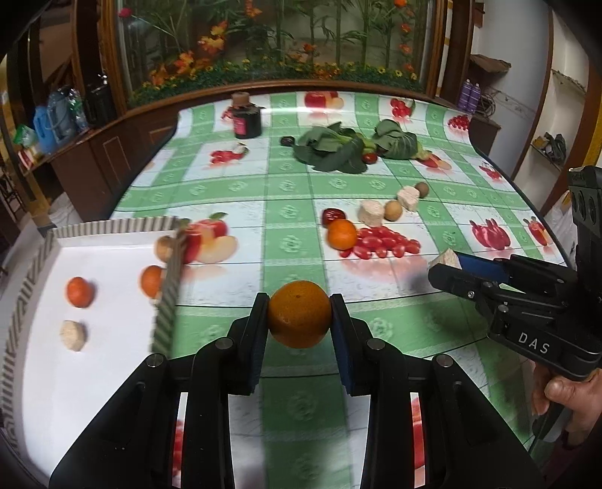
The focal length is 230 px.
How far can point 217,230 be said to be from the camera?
24.8 cm

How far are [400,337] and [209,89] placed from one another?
124.1cm

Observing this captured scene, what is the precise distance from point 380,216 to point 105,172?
1455 millimetres

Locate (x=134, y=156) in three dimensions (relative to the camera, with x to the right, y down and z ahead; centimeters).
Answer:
(-97.9, -53.3, 105.6)

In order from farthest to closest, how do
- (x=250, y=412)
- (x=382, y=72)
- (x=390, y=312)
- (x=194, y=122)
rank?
1. (x=382, y=72)
2. (x=194, y=122)
3. (x=390, y=312)
4. (x=250, y=412)

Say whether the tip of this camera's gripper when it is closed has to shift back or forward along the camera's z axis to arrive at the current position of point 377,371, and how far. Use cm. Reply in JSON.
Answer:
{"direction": "back", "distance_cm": 6.4}

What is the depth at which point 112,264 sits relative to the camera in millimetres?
200

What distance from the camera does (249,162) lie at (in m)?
0.35

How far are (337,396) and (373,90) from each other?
1.31 meters

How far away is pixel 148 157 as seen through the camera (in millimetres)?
375

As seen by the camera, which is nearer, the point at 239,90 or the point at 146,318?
the point at 146,318

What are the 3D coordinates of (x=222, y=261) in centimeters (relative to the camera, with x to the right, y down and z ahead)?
(-7.5, 1.6, 22.0)

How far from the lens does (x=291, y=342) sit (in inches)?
4.09

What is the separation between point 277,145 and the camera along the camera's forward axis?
1.280 feet

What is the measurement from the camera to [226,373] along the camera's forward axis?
0.07 m

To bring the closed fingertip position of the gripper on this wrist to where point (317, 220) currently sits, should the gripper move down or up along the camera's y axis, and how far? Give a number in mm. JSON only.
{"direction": "up", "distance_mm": 63}

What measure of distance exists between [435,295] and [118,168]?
153.4cm

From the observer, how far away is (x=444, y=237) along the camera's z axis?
24.5 centimetres

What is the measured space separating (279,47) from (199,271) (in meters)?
1.24

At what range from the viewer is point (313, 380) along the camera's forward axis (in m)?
0.15

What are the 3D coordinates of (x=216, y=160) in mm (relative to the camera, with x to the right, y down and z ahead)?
(-137, -144, 356)

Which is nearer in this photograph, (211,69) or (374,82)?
(211,69)

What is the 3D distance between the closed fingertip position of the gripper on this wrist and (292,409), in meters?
0.08

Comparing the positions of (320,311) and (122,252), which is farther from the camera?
(122,252)

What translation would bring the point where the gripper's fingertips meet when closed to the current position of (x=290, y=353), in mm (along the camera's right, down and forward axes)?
(-5, 47, 33)

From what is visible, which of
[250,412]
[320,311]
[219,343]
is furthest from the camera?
[250,412]

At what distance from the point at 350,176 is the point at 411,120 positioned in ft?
1.09
